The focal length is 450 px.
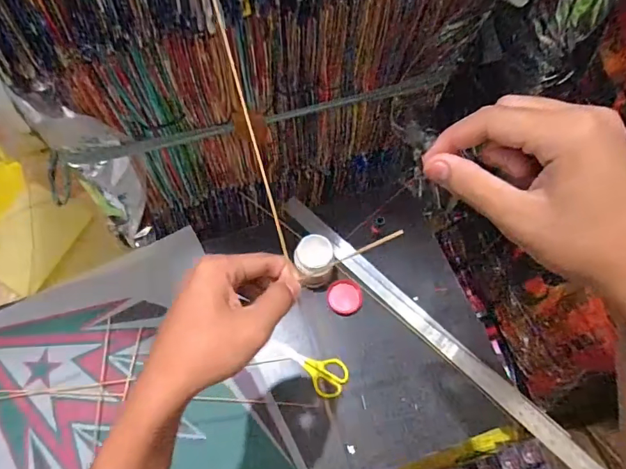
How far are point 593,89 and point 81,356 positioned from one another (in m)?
0.860

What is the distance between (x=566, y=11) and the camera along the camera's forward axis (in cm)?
67.4

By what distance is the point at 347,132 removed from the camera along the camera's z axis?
770 mm

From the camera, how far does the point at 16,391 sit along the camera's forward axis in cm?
61.4

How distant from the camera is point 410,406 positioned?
62.9 centimetres

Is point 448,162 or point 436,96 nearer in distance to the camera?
point 448,162

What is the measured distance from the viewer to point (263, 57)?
0.561 m

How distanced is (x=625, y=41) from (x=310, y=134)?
1.384ft

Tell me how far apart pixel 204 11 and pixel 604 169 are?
1.331 feet

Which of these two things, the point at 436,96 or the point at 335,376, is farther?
the point at 436,96

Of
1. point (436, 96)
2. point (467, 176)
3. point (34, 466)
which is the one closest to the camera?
point (467, 176)

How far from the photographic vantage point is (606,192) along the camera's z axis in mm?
229

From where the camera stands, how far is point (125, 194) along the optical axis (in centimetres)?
69.1

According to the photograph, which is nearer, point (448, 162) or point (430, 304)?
point (448, 162)

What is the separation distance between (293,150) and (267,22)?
27.2 cm

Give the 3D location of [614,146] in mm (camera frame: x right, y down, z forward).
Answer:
(149, -44, 232)

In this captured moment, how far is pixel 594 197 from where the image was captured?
231 mm

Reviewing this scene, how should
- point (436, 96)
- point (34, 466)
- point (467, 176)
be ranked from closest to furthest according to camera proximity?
1. point (467, 176)
2. point (34, 466)
3. point (436, 96)

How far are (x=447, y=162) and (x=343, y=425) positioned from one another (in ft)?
1.486

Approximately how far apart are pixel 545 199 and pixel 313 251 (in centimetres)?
41.2

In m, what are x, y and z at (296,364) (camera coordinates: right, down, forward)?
(-0.025, 0.187, 0.643)

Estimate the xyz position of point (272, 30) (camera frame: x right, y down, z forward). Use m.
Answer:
(-0.048, -0.242, 0.531)

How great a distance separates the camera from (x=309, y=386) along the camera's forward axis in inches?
24.83
